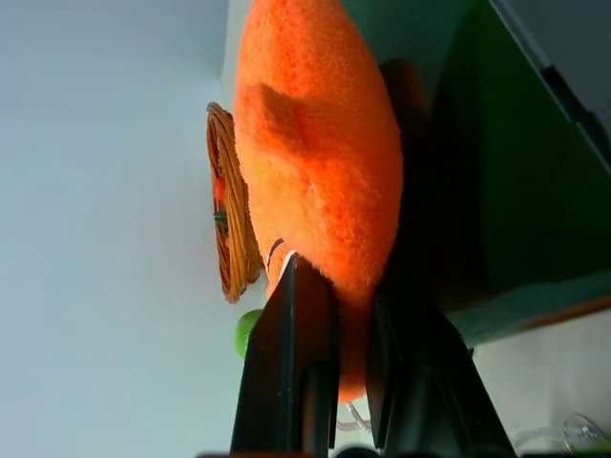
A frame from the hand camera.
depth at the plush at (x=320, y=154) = 7 cm
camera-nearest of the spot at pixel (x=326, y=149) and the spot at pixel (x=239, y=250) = the spot at pixel (x=326, y=149)
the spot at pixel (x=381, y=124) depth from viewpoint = 7 cm
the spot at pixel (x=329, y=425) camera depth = 6 cm
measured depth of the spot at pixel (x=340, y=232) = 6 cm
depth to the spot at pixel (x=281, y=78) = 8 cm
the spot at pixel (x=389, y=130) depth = 7 cm
